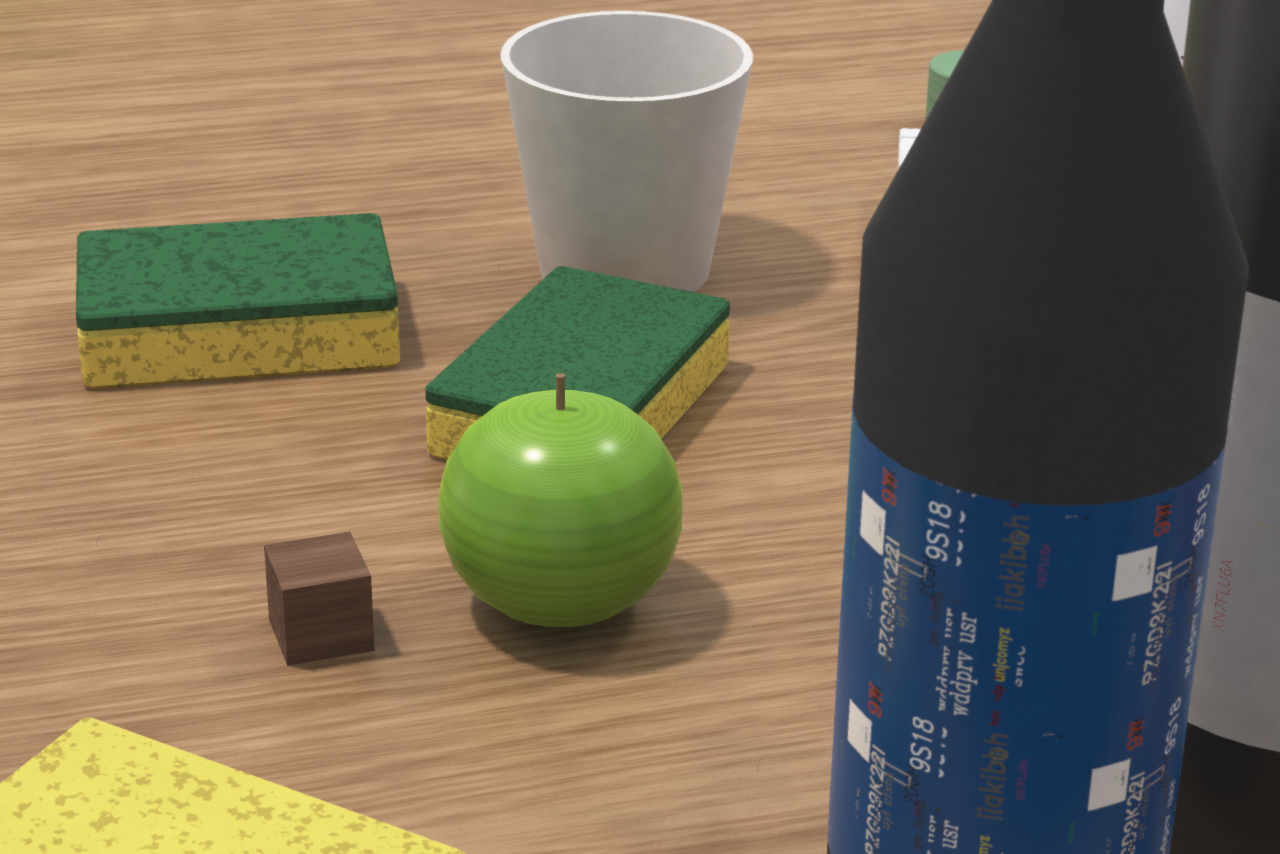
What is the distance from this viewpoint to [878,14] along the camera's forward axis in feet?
3.873

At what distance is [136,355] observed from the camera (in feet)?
2.796

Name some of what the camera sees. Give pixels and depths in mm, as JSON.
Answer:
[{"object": "sponge", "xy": [235, 300], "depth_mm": 853}, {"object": "cube", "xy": [319, 598], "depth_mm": 711}]

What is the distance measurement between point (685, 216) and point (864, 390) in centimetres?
38.4

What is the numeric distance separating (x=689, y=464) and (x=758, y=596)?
7.9 centimetres

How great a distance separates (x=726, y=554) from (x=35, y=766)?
9.33 inches

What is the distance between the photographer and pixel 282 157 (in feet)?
3.374

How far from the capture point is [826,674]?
0.717m

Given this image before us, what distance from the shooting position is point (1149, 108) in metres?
0.484

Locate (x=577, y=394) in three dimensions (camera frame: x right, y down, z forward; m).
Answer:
(-0.017, -0.009, 0.727)

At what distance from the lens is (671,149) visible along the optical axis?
87.9cm

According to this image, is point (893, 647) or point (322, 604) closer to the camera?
point (893, 647)

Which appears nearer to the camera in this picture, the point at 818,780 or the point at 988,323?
the point at 988,323

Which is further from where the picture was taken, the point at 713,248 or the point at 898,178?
the point at 713,248

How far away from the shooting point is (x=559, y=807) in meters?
0.663

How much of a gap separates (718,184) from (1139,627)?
41.1cm

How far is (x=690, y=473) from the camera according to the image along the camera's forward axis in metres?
0.813

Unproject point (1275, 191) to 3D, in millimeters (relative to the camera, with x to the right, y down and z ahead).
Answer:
(136, -51, 561)
